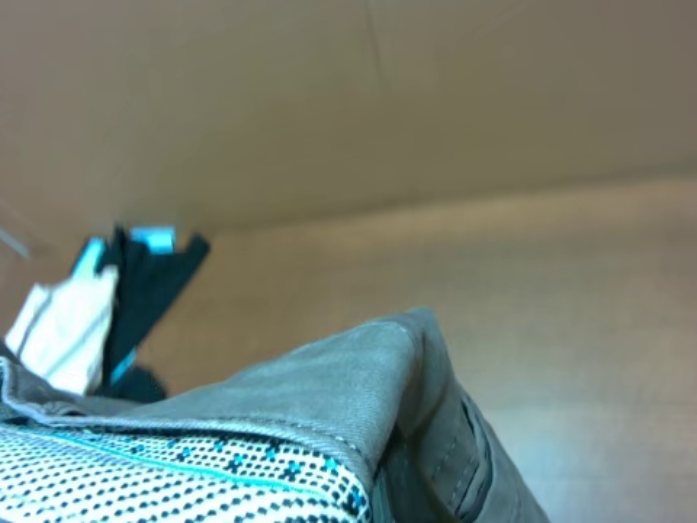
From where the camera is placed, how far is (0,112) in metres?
0.78

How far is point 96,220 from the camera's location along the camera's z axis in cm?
98.2

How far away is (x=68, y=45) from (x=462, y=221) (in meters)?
0.65

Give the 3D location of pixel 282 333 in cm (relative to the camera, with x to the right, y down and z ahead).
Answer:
(-10.7, 11.6, 76.5)

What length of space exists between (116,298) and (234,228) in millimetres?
255

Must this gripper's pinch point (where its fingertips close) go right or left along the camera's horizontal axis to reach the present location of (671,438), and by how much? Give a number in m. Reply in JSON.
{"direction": "right", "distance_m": 0.359}

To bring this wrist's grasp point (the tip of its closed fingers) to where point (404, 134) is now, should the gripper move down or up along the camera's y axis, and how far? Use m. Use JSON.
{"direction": "up", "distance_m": 0.235}

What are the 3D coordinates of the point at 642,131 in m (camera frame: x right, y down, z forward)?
(0.444, -0.196, 0.696)

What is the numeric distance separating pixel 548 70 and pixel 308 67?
0.33 metres

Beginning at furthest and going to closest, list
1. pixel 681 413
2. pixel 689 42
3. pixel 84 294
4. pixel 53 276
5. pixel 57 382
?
1. pixel 53 276
2. pixel 84 294
3. pixel 57 382
4. pixel 689 42
5. pixel 681 413

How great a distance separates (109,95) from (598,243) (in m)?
0.78

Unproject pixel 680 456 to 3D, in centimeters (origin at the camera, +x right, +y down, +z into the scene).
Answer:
(36.1, 21.2, 50.0)

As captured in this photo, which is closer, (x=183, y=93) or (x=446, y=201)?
(x=183, y=93)

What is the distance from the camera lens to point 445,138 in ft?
2.44

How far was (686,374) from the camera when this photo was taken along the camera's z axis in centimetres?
54.7

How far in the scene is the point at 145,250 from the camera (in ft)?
3.18

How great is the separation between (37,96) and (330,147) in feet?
1.54

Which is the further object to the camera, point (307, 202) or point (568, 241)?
point (307, 202)

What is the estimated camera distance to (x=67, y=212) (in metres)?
0.97

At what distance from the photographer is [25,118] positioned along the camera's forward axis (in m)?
0.78

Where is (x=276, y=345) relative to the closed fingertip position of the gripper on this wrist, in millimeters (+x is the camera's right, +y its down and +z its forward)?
(-116, 99, 659)

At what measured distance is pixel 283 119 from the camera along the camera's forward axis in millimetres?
738

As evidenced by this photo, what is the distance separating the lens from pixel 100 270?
0.95 meters

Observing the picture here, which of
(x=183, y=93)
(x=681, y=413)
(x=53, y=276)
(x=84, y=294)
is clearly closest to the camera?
(x=681, y=413)

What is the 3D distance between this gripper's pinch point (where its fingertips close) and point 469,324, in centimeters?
60.7

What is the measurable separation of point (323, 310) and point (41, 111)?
0.56 metres
